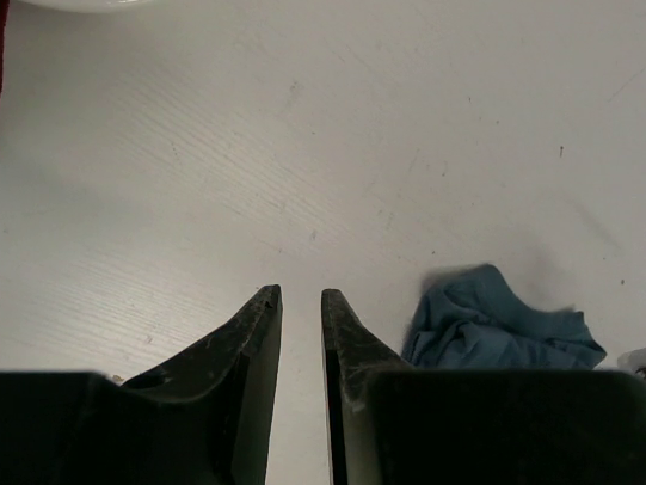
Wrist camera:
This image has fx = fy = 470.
(1) Tell me the distance from the viewpoint to the spot at [208, 123]. (in mm)
Solution: Approx. 274 mm.
(2) Between the spot at [597, 83] and the spot at [463, 126], how far is it? (in mm)
Solution: Approx. 167 mm.
(3) Guess how far the spot at [356, 361] is from the lens. (in mm)
Solution: Approx. 87 mm.
(4) depth of the spot at [463, 126]
(in mm)
Solution: Approx. 367 mm.
